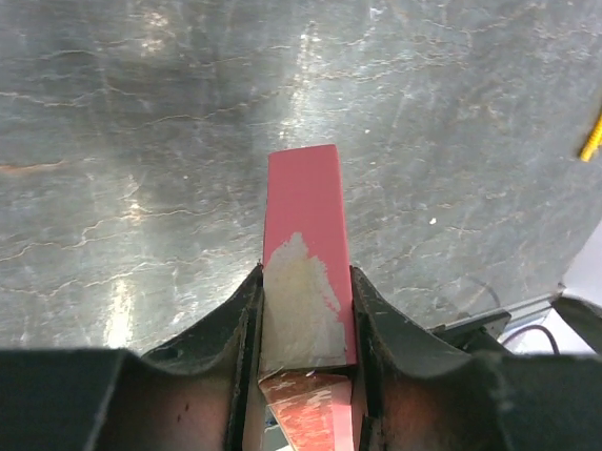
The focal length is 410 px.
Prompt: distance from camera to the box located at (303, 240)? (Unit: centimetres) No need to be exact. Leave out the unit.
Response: 13

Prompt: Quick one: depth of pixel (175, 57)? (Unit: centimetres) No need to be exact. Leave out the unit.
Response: 18

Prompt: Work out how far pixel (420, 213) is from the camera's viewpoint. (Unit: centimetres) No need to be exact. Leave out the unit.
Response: 34

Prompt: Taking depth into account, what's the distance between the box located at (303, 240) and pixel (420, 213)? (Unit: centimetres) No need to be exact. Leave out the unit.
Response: 24

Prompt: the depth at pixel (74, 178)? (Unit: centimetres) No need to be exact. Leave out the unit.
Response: 18

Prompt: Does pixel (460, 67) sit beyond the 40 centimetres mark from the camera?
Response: Nope

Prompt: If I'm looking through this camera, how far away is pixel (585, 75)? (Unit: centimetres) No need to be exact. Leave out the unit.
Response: 37

